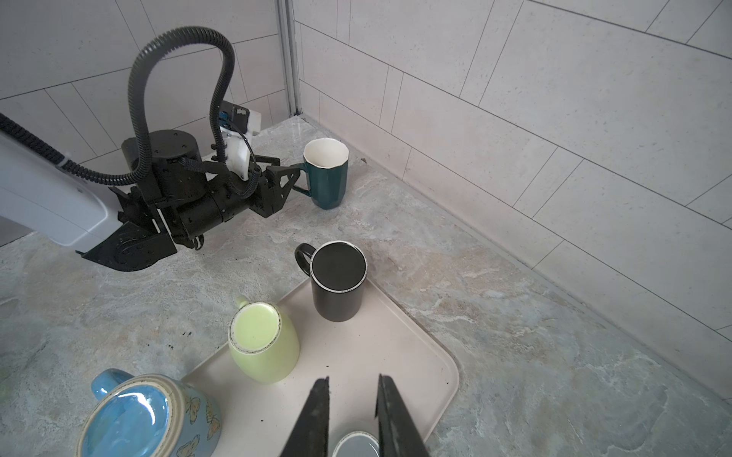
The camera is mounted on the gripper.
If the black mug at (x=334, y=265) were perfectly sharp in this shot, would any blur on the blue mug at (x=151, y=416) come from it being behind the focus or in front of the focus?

in front of the focus

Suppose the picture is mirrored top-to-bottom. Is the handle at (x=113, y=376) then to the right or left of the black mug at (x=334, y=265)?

left

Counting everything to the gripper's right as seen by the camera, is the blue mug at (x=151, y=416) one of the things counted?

no

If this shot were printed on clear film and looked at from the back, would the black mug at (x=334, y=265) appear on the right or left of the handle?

left

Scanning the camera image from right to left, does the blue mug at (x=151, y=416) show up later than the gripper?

yes

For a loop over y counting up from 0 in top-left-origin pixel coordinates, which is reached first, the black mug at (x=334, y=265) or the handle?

the black mug

